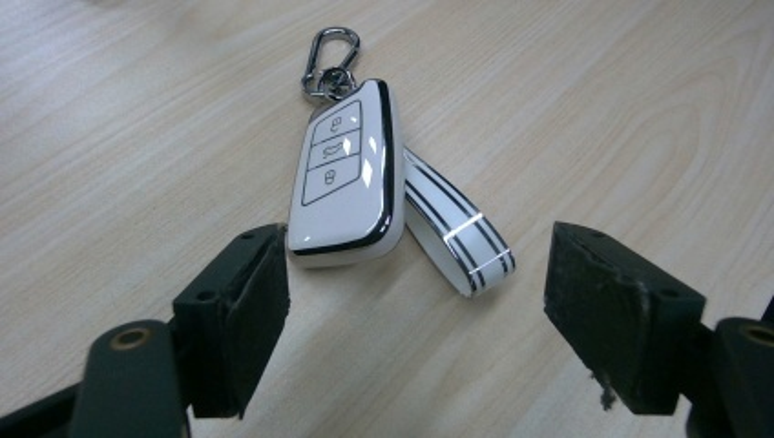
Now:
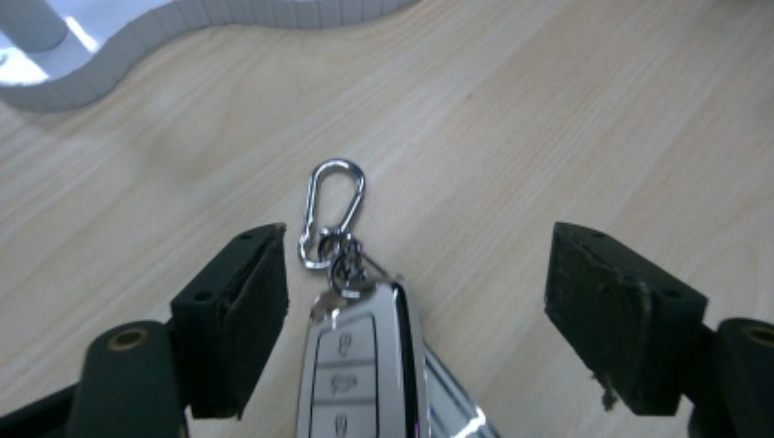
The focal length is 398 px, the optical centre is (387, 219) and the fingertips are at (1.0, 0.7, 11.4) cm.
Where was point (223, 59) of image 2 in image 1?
out of view
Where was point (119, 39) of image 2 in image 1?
out of view
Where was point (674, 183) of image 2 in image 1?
[628, 59]
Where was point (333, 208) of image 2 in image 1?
[332, 62]
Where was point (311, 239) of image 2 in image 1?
[313, 77]
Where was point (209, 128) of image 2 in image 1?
[232, 5]
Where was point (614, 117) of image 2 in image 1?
[577, 12]
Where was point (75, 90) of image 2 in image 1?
out of view
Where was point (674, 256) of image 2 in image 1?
[626, 110]
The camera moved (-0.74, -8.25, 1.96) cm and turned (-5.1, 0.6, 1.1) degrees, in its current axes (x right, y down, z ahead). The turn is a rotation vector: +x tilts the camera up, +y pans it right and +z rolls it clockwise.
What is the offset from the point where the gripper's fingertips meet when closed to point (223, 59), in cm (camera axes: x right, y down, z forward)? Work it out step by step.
In image 1: out of view, so can't triangulate
Depth by eye ≈ 17.5 cm
Right of the camera = (x - centre x) · depth / focal length = (223 - 387) · 17.5 / 398 = -7.2 cm
Down from the camera = (y - centre y) · depth / focal length = (59 - 219) · 17.5 / 398 = -7.0 cm
Offset = (right, down, depth) - fingertips = (-7.2, -7.0, 17.5) - (1.0, 0.7, 11.4) = (-8.2, -7.7, 6.1) cm
Would closing now pinch that exact spot? no
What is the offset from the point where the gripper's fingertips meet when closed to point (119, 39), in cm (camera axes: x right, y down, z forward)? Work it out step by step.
In image 1: out of view, so can't triangulate
Depth by eye ≈ 16.2 cm
Right of the camera = (x - centre x) · depth / focal length = (119 - 387) · 16.2 / 398 = -10.9 cm
Down from the camera = (y - centre y) · depth / focal length = (39 - 219) · 16.2 / 398 = -7.3 cm
Offset = (right, down, depth) - fingertips = (-10.9, -7.3, 16.2) - (1.0, 0.7, 11.4) = (-11.9, -8.0, 4.8) cm
Would closing now pinch that exact spot? no
